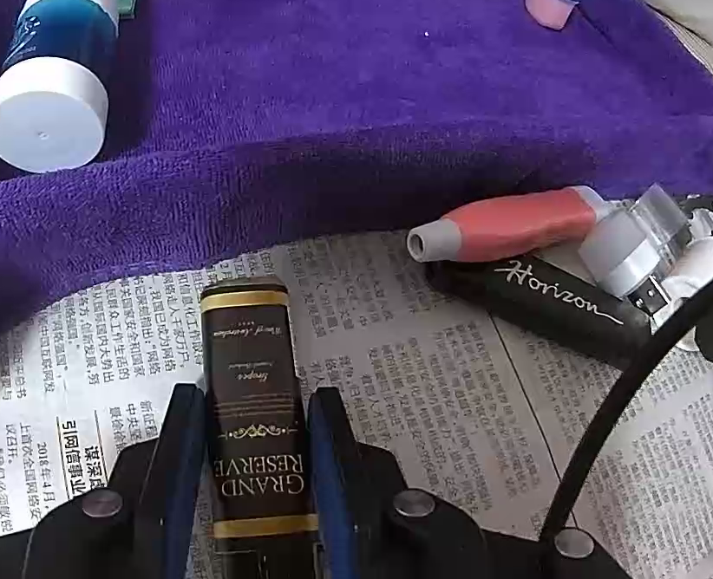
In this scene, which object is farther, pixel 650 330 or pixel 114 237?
pixel 650 330

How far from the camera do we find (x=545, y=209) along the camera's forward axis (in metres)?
0.152

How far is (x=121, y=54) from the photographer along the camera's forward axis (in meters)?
0.168

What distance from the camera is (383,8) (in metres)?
0.214

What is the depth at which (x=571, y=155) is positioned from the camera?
0.499 ft

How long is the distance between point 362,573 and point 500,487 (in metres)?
0.070

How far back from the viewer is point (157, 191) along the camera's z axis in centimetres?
11.0

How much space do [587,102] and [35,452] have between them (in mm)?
243

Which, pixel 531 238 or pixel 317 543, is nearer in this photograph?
pixel 317 543

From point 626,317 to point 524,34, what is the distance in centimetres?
15.2

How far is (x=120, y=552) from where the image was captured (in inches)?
2.68

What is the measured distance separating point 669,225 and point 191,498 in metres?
0.168

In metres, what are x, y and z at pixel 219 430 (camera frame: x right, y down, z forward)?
(-0.029, 0.031, 0.111)

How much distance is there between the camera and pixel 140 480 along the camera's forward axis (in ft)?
0.271

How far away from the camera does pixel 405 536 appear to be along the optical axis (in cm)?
7.5

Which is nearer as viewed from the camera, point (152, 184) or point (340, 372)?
point (152, 184)

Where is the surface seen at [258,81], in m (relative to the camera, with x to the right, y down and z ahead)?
(-0.033, -0.073, 0.173)

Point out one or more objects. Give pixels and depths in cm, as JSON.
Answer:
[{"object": "purple towel", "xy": [307, 82], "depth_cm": 17.7}, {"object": "blue-white bottle", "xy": [55, 65], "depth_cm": 11.6}, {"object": "newspaper", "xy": [55, 412], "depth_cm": 11.2}]
